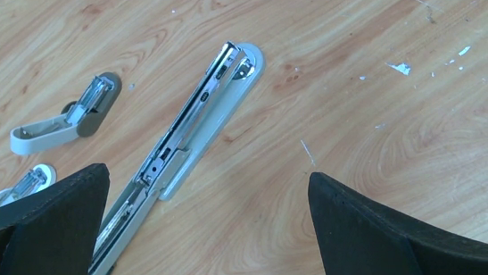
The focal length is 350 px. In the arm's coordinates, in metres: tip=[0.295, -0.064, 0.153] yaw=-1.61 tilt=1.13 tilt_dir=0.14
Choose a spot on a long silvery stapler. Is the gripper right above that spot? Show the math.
Long silvery stapler: at (233, 73)
Going straight down, the gripper lands at: (269, 195)
Offset right in the image ~ -0.025 m
Offset up in the image ~ 0.098 m
Image right, in the arm's axes = (cos(yaw), sin(yaw)) = (cos(-1.61), sin(-1.61)) = (-0.039, -0.999)
Image up, in the arm's axes = (-sin(yaw), cos(yaw)) = (0.999, -0.039)
Move = offset right * image right + offset up * image up = -0.025 * (-0.039, -0.999) + 0.098 * (0.999, -0.039) = (0.099, 0.021) m
Target = tip + move = (0.295, -0.064) + (0.099, 0.021) = (0.394, -0.043) m
Distance to move = sqrt(0.099**2 + 0.021**2) = 0.101 m
Lined up (within 0.02 m)? 0.101 >= 0.02, so no
